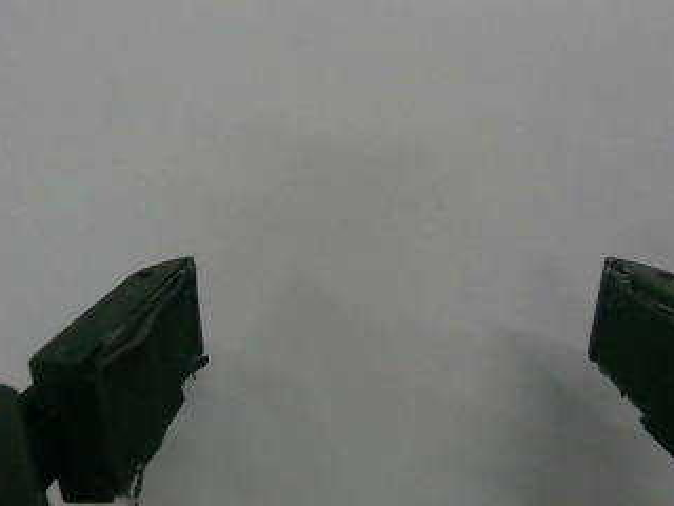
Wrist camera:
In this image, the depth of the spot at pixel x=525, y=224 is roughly 5in.
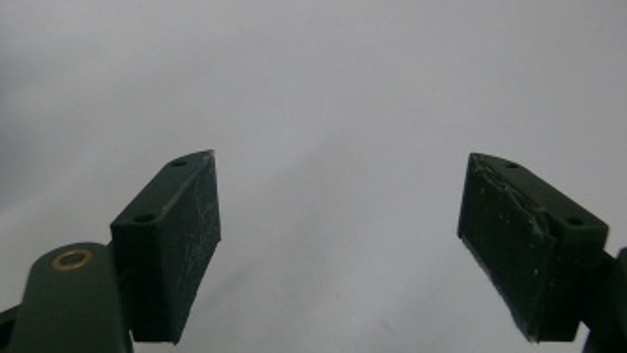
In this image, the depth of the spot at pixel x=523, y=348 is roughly 6in.
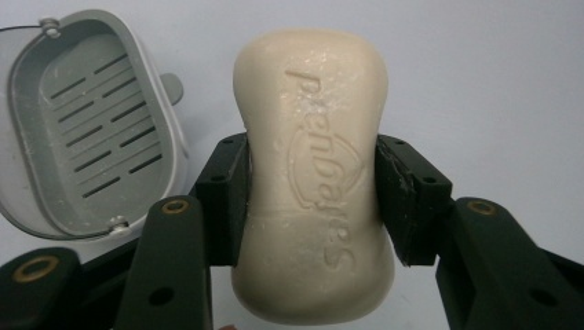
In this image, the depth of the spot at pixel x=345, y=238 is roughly 3in.
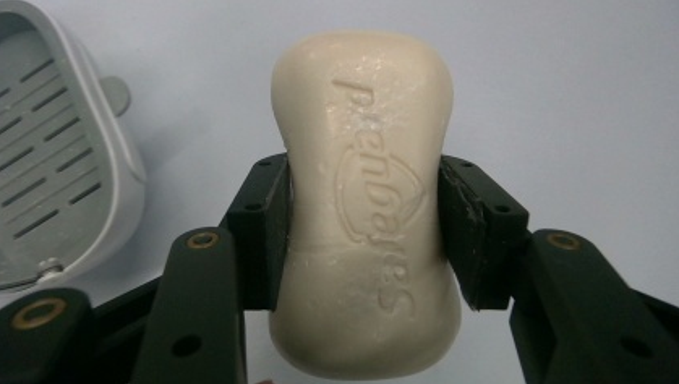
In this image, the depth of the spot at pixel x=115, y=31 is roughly 8in.
